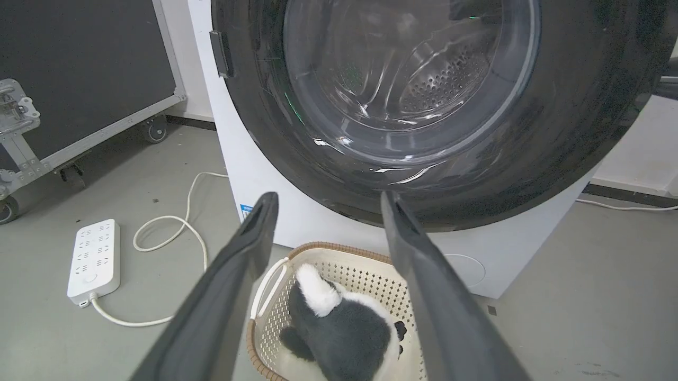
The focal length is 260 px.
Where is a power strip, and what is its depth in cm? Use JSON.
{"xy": [95, 265], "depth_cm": 59.0}
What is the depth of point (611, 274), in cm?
61.9
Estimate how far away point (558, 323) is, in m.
0.529
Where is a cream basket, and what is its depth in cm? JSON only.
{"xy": [351, 266], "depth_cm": 50.0}
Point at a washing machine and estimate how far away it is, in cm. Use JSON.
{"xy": [460, 103], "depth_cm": 37.3}
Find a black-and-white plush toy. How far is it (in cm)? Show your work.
Location: (342, 334)
Opposite edges: (288, 305), (395, 363)
Size in pixels = √((395 − 288)² + (363 − 305)²) = 122 px
Physical size ≈ 20.2 cm
Distance = focal length × physical size ÷ size in pixels = 260 × 20.2 ÷ 122 = 43.0 cm
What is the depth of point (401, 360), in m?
0.447
